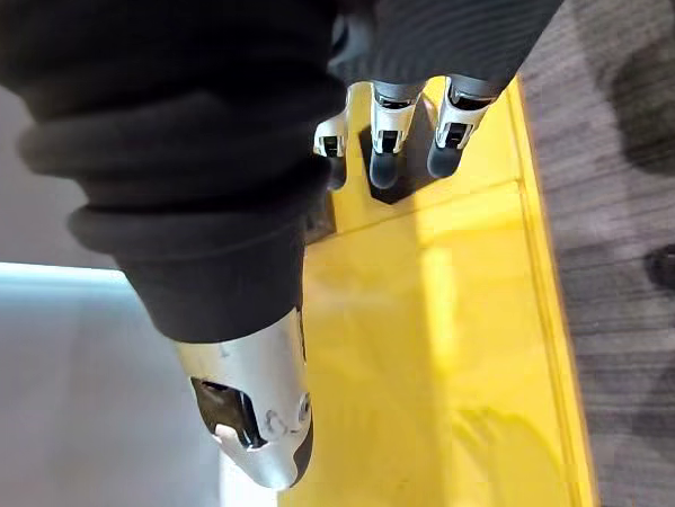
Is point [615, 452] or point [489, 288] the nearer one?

Point [489, 288].

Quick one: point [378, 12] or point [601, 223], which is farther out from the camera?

Point [601, 223].

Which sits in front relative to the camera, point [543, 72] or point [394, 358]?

Point [394, 358].

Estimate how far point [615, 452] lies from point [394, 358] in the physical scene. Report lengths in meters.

0.344 m.

